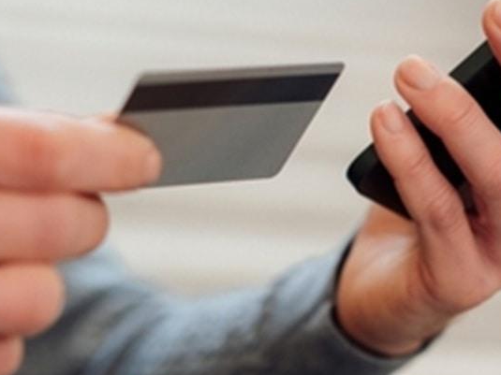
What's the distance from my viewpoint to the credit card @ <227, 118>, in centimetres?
approximately 68.3 cm
